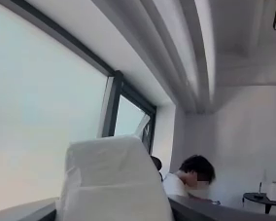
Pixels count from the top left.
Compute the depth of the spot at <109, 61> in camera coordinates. Approx. 3.7 ft.
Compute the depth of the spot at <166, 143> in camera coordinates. Approx. 5.9 ft.
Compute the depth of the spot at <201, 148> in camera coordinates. Approx. 8.0 ft.
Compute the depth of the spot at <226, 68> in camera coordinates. Approx. 8.7 ft.
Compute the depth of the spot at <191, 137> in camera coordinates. Approx. 8.4 ft.
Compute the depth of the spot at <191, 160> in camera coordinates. Approx. 4.0 ft.
